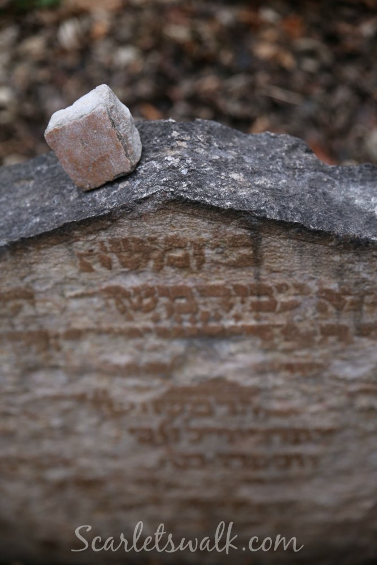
Q: what depth is the pink-tinged stone seen at <94, 138> at
No need to be exact. Don't use digits.
A: fifty-four centimetres
Q: What's the depth of point <164, 272> in this frame? No need to be exact. Don't use digits.
A: fifty-nine centimetres
Q: Looking at this photo, what's the depth of point <80, 120>? No need to be exact. Don't use digits.
A: fifty-three centimetres
Q: Where along the depth axis is point <292, 194>, counting from the camera? No need to be exact. Don't use digits.
A: fifty-six centimetres
Q: How far is point <25, 427> from where the picture was taken? No need to be exact. Don't use digits.
A: seventy centimetres
Q: I need the actual distance from point <25, 427> to the pink-tinged stone seen at <94, 138>, not the on-screen one. No need to be exact. Don't use digits.
A: twenty-eight centimetres
